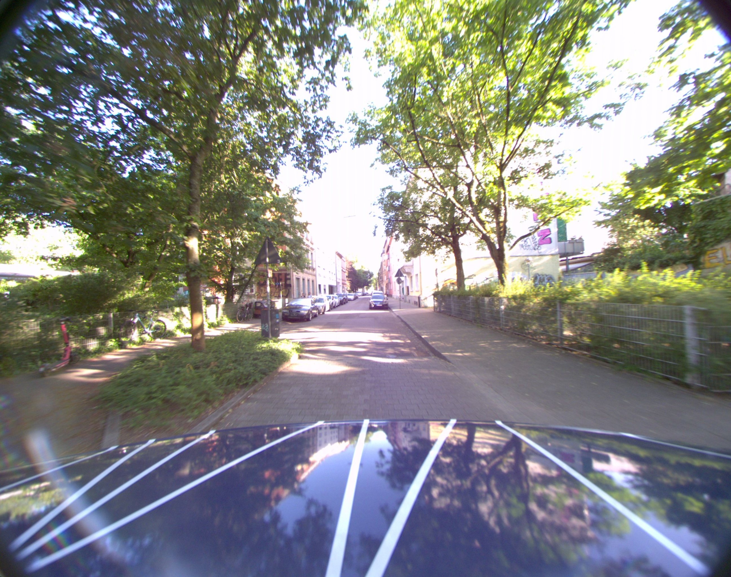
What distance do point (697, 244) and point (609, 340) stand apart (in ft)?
42.7

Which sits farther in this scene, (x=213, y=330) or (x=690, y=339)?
(x=213, y=330)

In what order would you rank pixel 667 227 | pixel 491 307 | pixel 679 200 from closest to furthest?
pixel 491 307, pixel 679 200, pixel 667 227

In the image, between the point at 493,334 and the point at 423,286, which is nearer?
the point at 493,334

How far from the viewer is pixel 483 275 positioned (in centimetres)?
2102

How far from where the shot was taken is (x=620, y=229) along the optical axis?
62.5ft

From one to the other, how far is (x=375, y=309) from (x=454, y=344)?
16818 millimetres

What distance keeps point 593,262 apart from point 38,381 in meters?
31.1

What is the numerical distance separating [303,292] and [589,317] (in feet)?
86.9

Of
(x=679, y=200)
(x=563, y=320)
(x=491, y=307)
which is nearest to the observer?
(x=563, y=320)

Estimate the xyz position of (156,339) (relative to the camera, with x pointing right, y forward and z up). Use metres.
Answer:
(-7.76, 9.44, -1.75)

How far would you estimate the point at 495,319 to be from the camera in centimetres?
926

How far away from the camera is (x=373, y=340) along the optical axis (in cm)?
949

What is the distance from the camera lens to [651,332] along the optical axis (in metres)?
4.11

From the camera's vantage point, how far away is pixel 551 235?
20.9m

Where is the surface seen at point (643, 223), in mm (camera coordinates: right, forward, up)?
(21548, 20035, 5311)

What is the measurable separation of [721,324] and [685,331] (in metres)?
0.30

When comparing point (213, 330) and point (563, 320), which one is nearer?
point (563, 320)

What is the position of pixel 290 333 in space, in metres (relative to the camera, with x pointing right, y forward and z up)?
(-3.50, 11.79, -1.94)

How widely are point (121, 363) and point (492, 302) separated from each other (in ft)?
38.4

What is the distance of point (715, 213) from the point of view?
11.1 metres

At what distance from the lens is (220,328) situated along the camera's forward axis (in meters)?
13.0

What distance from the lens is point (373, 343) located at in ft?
29.5
